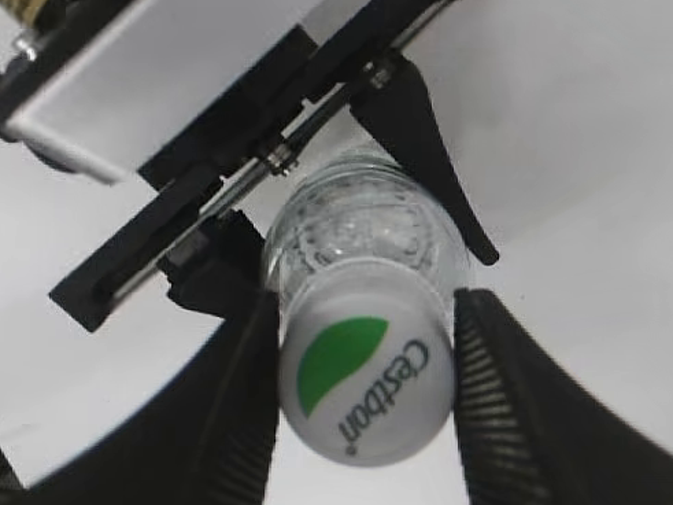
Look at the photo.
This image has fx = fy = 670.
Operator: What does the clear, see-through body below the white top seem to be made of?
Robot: Clear plastic
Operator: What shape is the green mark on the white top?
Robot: It is shaped like a pointed leaf.
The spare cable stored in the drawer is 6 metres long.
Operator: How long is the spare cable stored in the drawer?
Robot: 6 metres
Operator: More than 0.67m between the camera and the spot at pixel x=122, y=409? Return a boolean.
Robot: false
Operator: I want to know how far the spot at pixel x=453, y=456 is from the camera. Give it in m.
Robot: 0.30m
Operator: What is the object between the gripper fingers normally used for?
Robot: It is a bottle, normally used for holding something to drink.
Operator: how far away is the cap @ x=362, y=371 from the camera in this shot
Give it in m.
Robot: 0.11m
